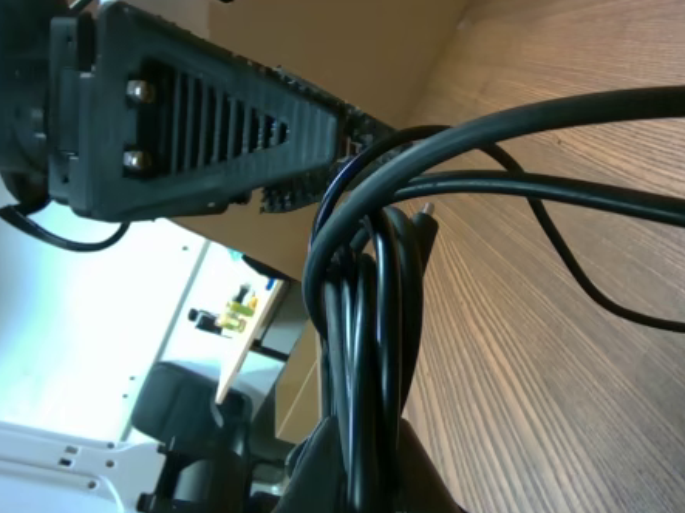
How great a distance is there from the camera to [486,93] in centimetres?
54.6

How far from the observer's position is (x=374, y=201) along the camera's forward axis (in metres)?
0.078

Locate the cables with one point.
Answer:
(368,303)

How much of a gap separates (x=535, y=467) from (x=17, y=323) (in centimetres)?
305.7

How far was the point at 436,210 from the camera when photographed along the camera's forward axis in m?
0.542

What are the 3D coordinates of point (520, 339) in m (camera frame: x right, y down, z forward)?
(0.116, 0.054, 0.321)

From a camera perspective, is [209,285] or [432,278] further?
[209,285]

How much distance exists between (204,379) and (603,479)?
2541 mm

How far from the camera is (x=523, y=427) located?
28.6 centimetres

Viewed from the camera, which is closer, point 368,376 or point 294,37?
point 368,376

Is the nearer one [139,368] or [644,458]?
[644,458]

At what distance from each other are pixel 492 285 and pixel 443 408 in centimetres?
10.1

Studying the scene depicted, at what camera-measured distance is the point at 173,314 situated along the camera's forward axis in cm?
277.8

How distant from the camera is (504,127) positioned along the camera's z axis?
0.068m

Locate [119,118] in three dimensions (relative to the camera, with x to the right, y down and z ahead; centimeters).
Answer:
(-6.4, -4.0, 14.9)

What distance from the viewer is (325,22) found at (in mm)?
747

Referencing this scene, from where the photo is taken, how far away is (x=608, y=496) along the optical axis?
21.8cm

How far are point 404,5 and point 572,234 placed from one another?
1.860 ft
